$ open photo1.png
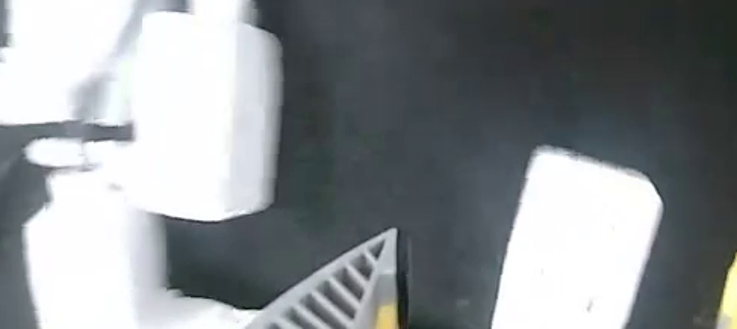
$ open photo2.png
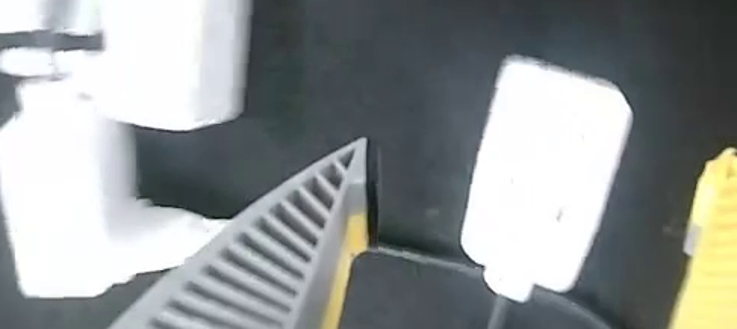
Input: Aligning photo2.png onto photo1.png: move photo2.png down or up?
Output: Down.
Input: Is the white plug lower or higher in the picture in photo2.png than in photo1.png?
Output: Higher.
